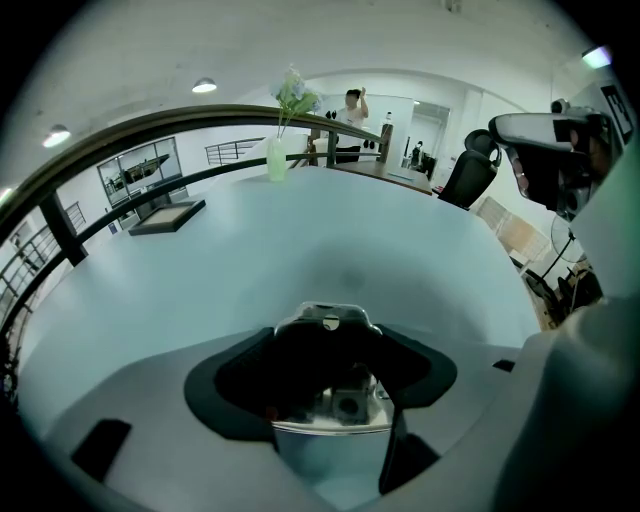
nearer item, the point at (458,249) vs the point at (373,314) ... The point at (373,314).
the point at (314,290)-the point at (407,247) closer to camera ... The point at (314,290).
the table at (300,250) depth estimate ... 179 mm.
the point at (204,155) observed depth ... 3756 mm.
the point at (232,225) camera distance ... 219 mm.
